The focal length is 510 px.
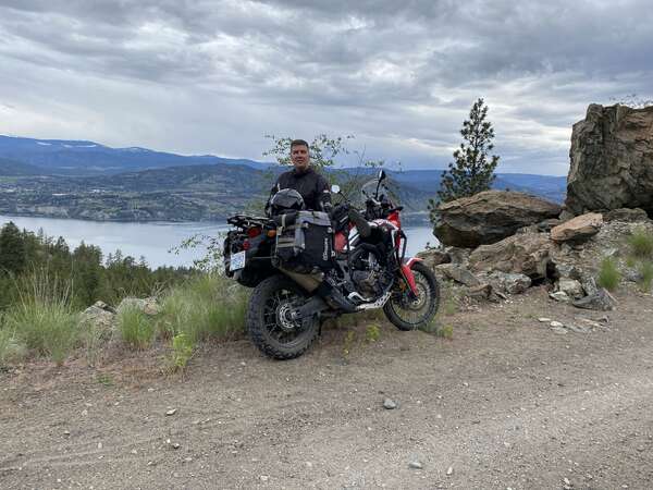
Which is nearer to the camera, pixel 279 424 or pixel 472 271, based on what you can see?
pixel 279 424

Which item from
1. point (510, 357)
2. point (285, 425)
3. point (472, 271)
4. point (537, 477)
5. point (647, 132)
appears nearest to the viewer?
point (537, 477)

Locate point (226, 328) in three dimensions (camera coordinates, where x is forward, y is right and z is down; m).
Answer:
(5.56, -1.09, 0.91)

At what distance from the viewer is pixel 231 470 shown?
3121 millimetres

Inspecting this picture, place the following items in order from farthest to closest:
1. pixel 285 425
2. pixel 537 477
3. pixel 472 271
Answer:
pixel 472 271, pixel 285 425, pixel 537 477

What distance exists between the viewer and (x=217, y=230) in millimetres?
15492

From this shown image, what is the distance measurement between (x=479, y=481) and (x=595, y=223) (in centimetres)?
879

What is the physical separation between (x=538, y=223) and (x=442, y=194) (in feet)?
43.6

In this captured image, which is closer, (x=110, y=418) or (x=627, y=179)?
(x=110, y=418)

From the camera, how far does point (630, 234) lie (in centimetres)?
1077

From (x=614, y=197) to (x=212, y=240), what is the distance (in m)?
10.6

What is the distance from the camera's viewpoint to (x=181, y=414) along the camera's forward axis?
384 centimetres

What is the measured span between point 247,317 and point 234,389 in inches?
27.4

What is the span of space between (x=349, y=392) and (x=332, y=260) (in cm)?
134

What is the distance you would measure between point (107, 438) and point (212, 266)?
4954 millimetres

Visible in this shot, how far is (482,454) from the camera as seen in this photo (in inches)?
132

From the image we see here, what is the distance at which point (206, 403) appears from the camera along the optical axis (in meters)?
4.03

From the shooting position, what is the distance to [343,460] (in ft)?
10.7

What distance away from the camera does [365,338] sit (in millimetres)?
5668

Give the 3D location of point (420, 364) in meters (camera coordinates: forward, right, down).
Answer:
(5.08, 0.94, 1.20)

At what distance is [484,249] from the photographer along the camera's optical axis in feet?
33.3

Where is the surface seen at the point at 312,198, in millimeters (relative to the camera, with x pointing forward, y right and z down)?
(6004, -161, -548)

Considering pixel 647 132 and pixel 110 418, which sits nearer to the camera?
pixel 110 418
